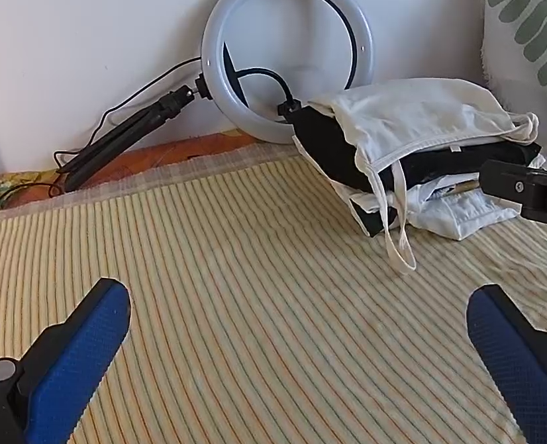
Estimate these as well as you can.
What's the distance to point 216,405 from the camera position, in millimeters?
About 269 mm
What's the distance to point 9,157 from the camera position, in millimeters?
About 492 mm
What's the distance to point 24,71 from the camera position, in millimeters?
About 437 mm
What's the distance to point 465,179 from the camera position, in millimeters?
About 401 mm
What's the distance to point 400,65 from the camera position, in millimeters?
About 692 mm
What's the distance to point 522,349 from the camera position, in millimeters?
About 69 mm
